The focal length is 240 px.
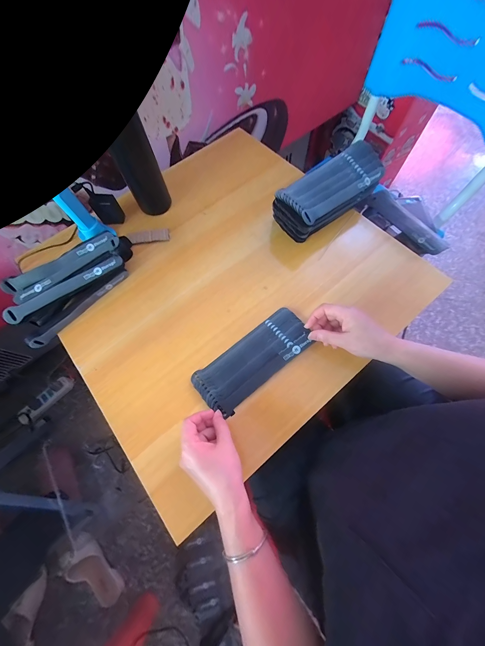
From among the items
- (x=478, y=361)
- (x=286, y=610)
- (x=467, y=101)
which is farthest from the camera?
(x=467, y=101)

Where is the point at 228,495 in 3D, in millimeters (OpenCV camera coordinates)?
(-16, 197, 271)

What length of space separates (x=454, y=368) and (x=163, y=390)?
0.420 m

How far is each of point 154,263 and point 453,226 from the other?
161.0cm

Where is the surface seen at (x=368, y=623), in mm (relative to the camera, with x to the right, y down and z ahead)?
(74, 177, 140)

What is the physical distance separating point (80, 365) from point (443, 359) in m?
0.555

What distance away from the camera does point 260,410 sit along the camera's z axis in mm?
375

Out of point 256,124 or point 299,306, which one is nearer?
point 299,306

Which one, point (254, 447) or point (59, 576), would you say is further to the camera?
point (59, 576)

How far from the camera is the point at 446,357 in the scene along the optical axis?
32.3 centimetres

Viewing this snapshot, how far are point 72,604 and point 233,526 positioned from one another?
823 millimetres

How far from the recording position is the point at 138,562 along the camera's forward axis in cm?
71.1

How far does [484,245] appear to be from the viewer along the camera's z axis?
130.9 cm

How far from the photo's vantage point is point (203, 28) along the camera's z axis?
0.538 metres

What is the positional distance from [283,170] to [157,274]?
1.264ft

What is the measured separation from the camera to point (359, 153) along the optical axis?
45.5 cm

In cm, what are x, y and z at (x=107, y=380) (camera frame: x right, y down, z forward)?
(-22.2, 9.5, 39.1)

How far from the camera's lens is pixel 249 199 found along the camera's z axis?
55.2 centimetres

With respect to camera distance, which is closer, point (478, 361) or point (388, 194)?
point (478, 361)

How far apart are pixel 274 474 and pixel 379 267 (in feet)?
1.348

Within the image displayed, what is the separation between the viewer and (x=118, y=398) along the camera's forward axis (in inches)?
15.02

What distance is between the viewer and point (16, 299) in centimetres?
42.0

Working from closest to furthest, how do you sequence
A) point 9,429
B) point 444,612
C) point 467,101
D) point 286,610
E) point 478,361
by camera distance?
point 444,612, point 286,610, point 478,361, point 467,101, point 9,429
